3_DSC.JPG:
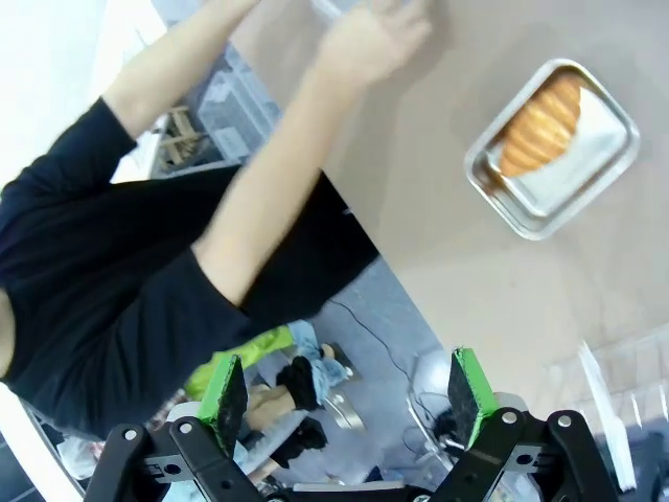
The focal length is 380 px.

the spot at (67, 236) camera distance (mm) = 413
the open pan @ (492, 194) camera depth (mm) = 419
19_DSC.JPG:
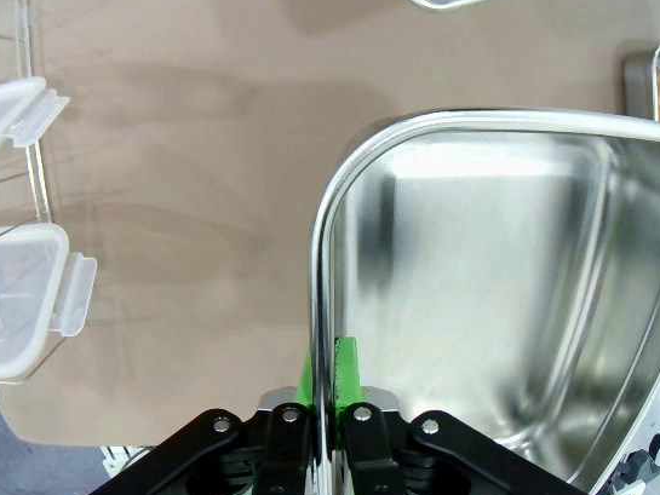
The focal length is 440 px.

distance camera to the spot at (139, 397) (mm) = 388
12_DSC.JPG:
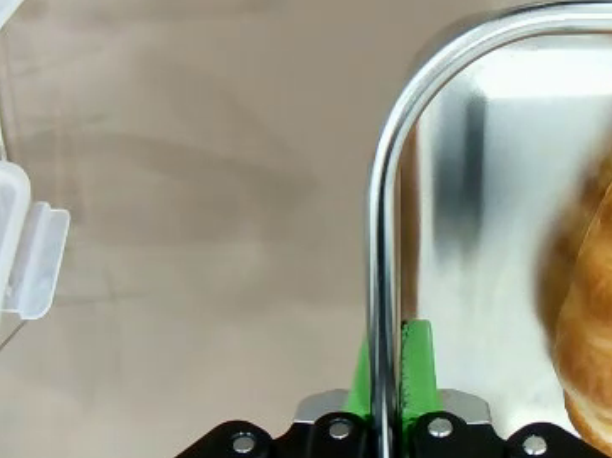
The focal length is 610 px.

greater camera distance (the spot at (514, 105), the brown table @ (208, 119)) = brown table @ (208, 119)
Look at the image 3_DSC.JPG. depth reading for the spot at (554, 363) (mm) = 478
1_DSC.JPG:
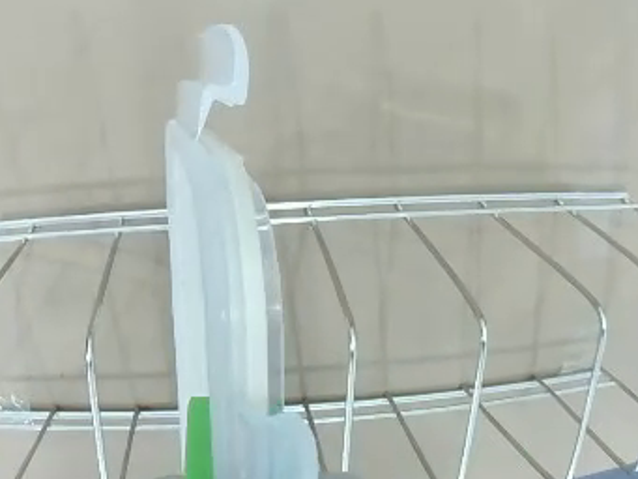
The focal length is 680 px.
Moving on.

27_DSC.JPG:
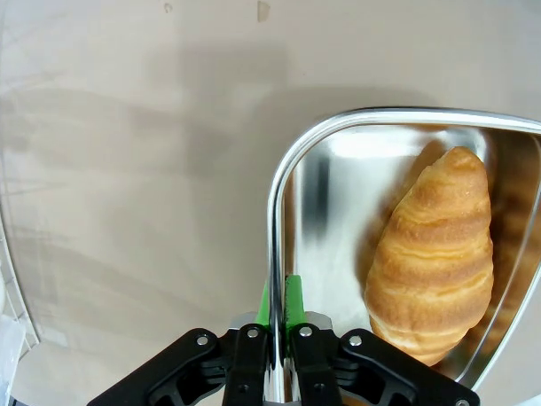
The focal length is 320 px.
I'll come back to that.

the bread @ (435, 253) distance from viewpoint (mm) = 146
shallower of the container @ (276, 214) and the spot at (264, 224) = container @ (276, 214)
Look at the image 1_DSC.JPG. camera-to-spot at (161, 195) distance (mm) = 259
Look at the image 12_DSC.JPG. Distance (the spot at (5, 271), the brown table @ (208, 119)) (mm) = 143
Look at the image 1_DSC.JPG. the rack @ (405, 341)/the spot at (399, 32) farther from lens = rack @ (405, 341)
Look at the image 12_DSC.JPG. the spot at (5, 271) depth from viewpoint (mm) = 263
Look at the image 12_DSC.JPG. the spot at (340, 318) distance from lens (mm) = 390
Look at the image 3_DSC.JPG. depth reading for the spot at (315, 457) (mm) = 3218
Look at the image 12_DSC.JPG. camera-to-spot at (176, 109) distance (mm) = 342
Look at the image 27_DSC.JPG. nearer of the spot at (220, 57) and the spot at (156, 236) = spot at (220, 57)
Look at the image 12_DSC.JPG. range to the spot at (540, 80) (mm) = 156
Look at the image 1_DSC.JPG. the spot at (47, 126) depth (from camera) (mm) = 244
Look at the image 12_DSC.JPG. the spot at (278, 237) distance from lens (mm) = 370
